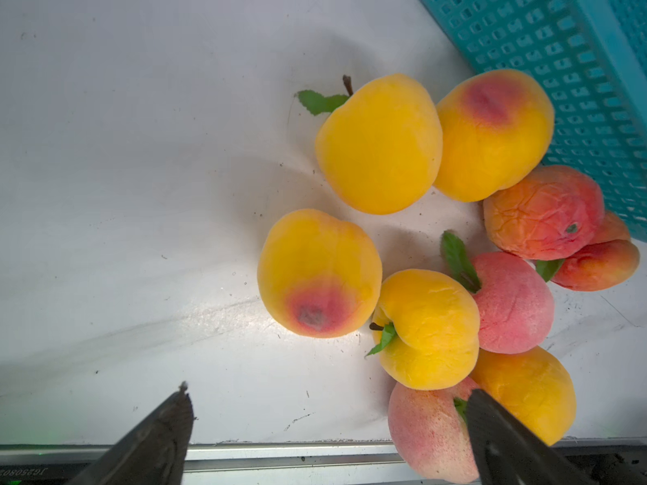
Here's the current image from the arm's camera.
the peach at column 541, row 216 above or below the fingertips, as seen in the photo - above
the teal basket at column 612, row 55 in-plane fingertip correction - right by 13 centimeters; up by 10 centimeters
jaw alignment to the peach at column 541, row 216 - right by 15 centimeters; up by 2 centimeters
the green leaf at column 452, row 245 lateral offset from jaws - right by 11 centimeters
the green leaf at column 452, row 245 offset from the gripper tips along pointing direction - 15 centimeters
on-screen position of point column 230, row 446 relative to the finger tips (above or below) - below
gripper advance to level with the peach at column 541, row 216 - 11 centimeters
